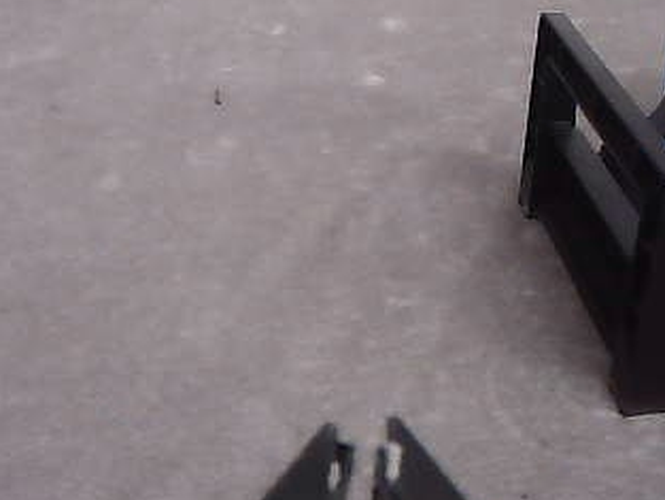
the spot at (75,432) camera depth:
28.5 cm
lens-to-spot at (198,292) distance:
33.8 cm
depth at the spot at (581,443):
27.5 cm
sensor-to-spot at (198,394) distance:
29.6 cm
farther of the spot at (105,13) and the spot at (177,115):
the spot at (105,13)
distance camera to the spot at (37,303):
33.5 cm
